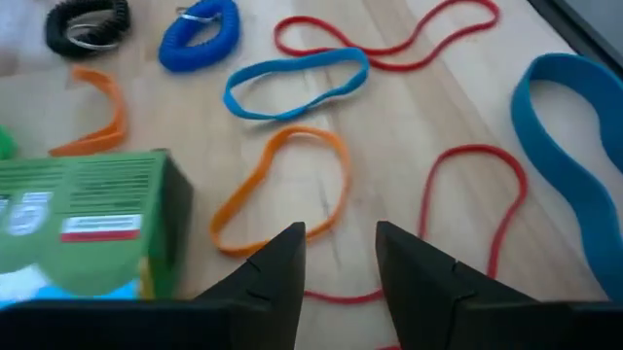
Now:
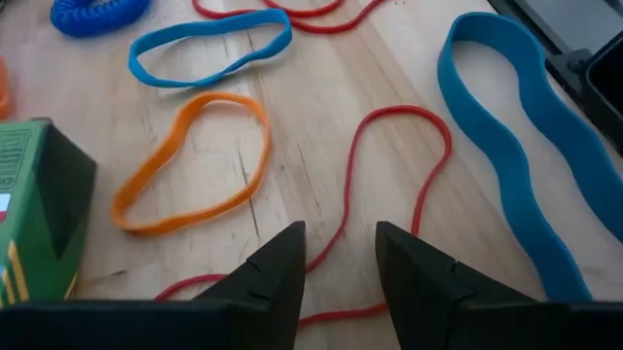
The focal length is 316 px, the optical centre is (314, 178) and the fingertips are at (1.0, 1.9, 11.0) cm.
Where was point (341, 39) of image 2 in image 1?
[414, 76]
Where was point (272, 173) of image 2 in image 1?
[350, 206]
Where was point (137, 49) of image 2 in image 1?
[230, 84]
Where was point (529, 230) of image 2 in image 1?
[613, 277]
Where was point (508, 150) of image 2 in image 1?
[587, 189]
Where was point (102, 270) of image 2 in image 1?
[198, 285]
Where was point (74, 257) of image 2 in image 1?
[178, 271]
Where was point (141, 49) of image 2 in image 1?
[232, 84]
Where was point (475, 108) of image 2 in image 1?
[551, 146]
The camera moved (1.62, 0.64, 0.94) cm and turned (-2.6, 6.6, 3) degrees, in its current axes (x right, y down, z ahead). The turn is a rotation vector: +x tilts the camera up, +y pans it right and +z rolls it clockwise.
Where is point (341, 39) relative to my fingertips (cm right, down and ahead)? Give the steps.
Same point in image 1: (414, 76)
Lens distortion: small
Without the rotation = (414, 76) rotated by (2.6, -6.6, -3) degrees = (371, 59)
Shift in x = 371 − 341 = 30 px
Pixels from centre = 371 − 314 = 57 px
Depth = (focal length × move right − pixels from centre × move ahead) / shift = (316 × 1.62 − 57 × 0.94) / 30 = (511.92 − 53.58) / 30 = 458.34 / 30 = 15.3 cm
Right of the camera = (x − centre x) × depth / focal length = (341 − 314) × 15.3 / 316 = 1.3 cm
Down from the camera = (y − centre y) × depth / focal length = (39 − 178) × 15.3 / 316 = -6.7 cm
Offset = (right, down, depth) − fingertips = (1.3, -6.7, 15.3) − (1.0, 1.9, 11.0) = (0.3, -8.6, 4.3) cm
Would the fingertips close on that exact spot? no
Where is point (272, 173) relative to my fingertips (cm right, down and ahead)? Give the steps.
Same point in image 1: (350, 206)
Lens distortion: small
Without the rotation = (350, 206) rotated by (2.6, -6.6, -3) degrees = (314, 190)
Shift in x = 314 − 272 = 42 px
Pixels from centre = 314 − 314 = 0 px
Depth = (focal length × move right − pixels from centre × move ahead) / shift = (316 × 1.62 − 0 × 0.94) / 42 = (511.92 − 0) / 42 = 511.92 / 42 = 12.2 cm
Right of the camera = (x − centre x) × depth / focal length = (272 − 314) × 12.2 / 316 = -1.6 cm
Down from the camera = (y − centre y) × depth / focal length = (173 − 178) × 12.2 / 316 = -0.2 cm
Offset = (right, down, depth) − fingertips = (-1.6, -0.2, 12.2) − (1.0, 1.9, 11.0) = (-2.6, -2.1, 1.2) cm
Would the fingertips close on that exact spot? no
